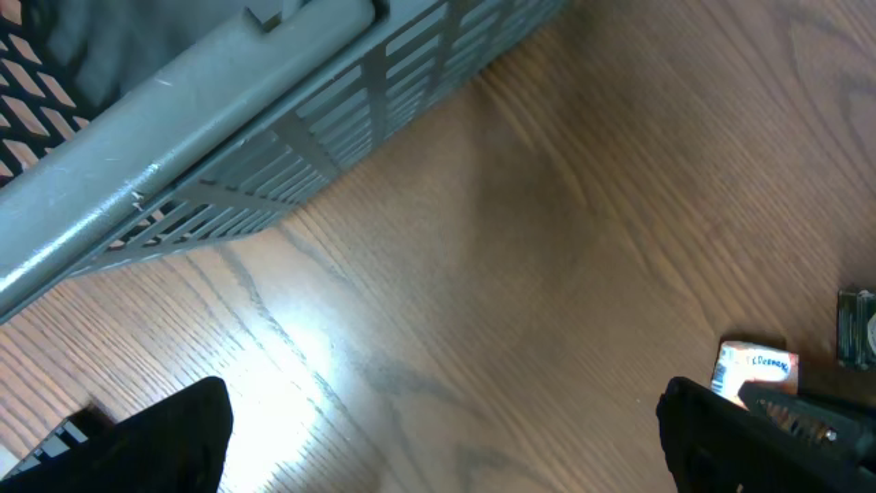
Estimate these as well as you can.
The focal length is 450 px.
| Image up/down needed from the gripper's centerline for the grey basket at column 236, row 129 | Up |
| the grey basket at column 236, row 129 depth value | 12 cm |
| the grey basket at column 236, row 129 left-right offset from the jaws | Left: 5 cm |
